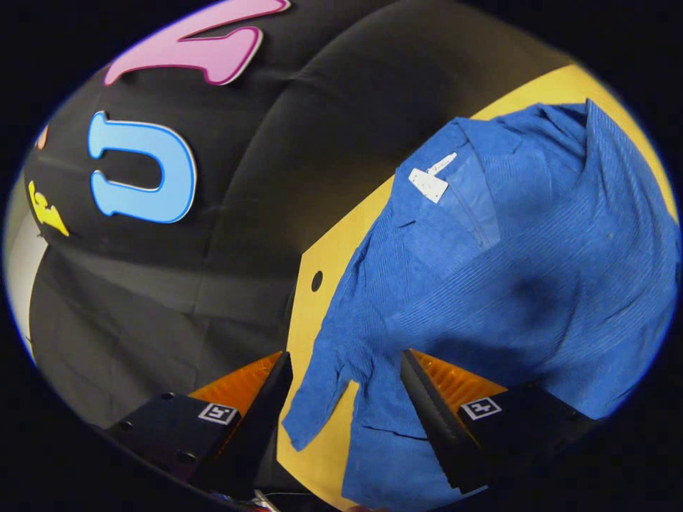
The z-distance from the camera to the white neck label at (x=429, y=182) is 28 cm.
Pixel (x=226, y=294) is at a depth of 68 cm.
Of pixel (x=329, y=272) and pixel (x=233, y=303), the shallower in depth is pixel (x=329, y=272).
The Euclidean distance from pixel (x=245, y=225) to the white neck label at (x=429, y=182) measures 40 cm.
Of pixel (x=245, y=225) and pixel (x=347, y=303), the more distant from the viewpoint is pixel (x=245, y=225).
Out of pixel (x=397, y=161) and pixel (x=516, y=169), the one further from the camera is pixel (x=397, y=161).
